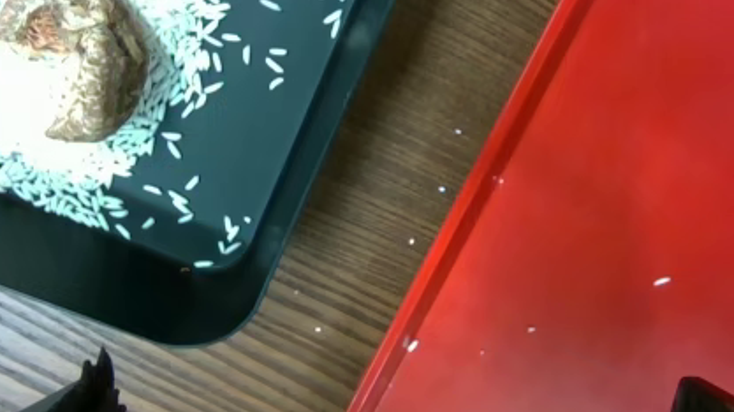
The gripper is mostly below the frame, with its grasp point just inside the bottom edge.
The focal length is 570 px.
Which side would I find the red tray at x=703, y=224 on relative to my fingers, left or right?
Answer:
Right.
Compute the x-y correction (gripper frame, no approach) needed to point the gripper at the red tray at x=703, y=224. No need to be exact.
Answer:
Right 0.12 meters and down 0.03 meters.
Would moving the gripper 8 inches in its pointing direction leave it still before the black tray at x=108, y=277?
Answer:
No.
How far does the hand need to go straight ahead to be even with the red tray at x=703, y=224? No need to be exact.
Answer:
About 0.13 meters.
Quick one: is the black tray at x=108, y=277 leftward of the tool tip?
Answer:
Yes.
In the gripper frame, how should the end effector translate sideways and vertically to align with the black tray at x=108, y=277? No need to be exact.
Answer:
Left 0.10 meters and down 0.03 meters.
